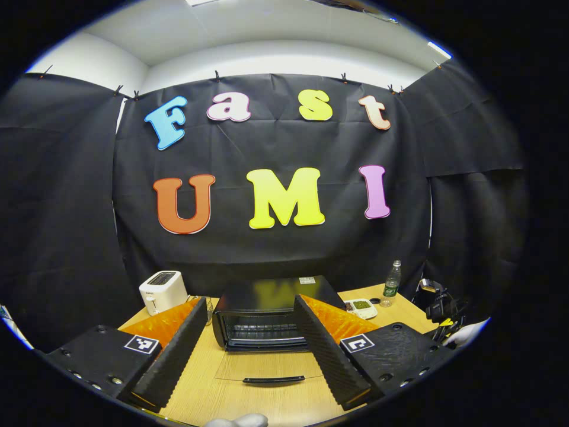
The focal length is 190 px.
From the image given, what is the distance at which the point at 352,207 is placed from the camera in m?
0.797

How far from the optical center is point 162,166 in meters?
0.706

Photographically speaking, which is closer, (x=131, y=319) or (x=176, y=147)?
(x=131, y=319)

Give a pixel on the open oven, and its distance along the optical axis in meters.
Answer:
[267, 314], 0.359 meters

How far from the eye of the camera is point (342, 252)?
0.800 meters

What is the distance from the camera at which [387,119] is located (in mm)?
812

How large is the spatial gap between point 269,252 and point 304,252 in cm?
14.9

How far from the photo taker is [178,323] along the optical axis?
83 millimetres

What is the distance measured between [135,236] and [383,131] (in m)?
1.370

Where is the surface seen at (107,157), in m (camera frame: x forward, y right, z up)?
(0.543, -0.794, 0.313)

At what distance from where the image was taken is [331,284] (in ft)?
2.632

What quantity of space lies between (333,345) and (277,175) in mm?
761

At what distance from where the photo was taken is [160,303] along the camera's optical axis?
1.467 ft

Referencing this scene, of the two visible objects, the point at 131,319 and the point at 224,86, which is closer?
the point at 131,319

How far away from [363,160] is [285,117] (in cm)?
42.5

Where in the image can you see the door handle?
(272, 380)

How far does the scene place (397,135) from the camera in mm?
805

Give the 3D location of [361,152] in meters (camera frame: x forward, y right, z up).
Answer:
(0.809, 0.380, 0.328)

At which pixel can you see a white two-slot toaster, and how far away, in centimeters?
(163, 290), 45.8 centimeters
